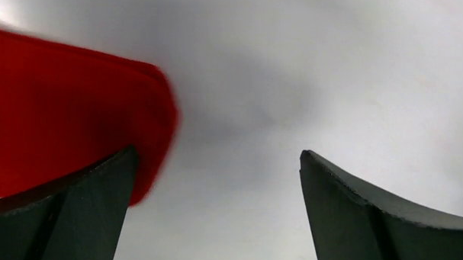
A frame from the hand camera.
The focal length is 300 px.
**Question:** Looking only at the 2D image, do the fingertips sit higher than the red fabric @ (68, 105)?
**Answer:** no

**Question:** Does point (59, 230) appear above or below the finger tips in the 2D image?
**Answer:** below

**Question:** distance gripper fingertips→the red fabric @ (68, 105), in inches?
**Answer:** 2.9

